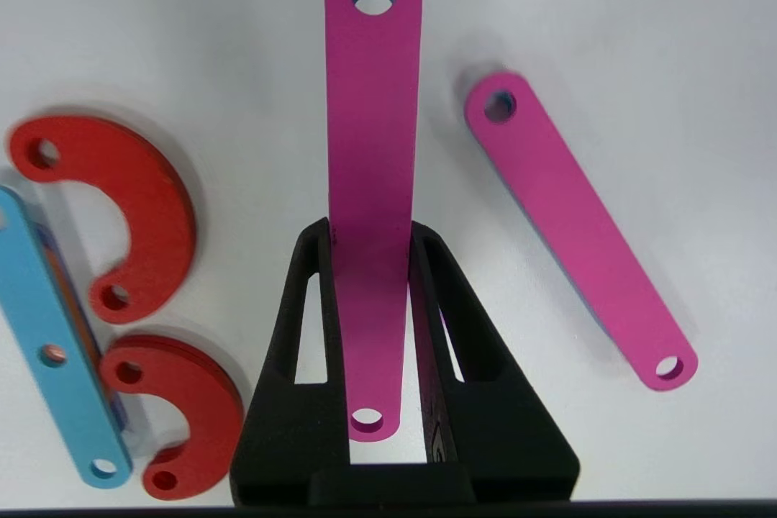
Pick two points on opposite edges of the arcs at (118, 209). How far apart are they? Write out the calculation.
Real span ≈ 6.4 cm
Edges: (66, 115), (168, 300)
Apparent span = √((168 − 66)² + (300 − 115)²) = 211 px
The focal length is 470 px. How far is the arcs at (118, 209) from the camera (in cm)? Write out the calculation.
Distance = focal length × real span ÷ apparent span = 470 × 6.4 ÷ 211 = 14.3 cm
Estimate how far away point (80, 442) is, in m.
0.172
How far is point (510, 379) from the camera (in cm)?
7.9
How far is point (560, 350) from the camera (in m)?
0.171
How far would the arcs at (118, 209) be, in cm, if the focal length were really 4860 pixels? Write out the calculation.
Distance = focal length × real span ÷ apparent span = 4860 × 6.4 ÷ 211 = 147.4 cm
